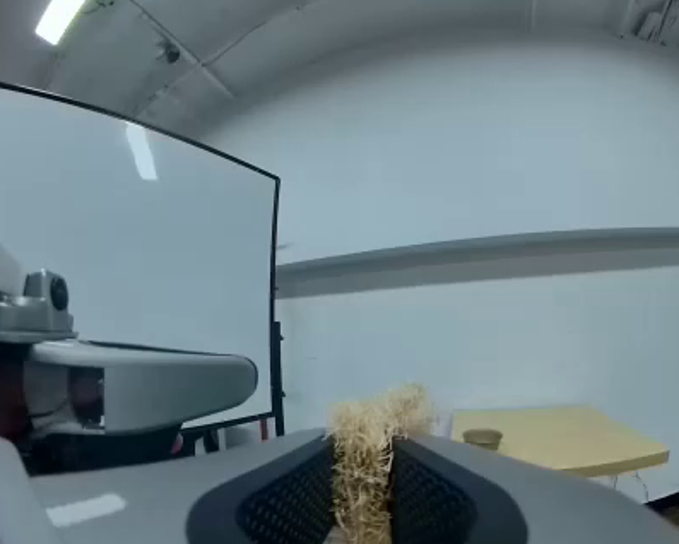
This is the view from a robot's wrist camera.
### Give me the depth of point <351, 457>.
0.091 meters or so.

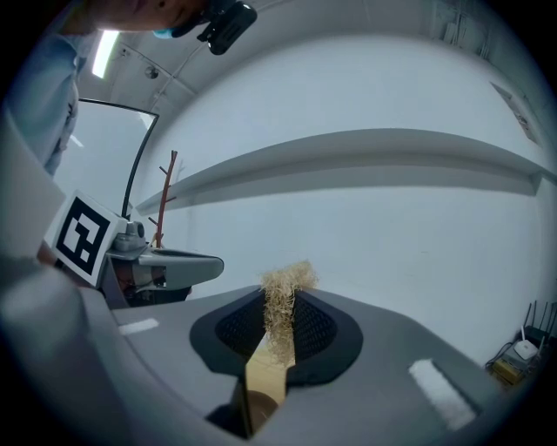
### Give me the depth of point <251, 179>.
0.688 meters or so.

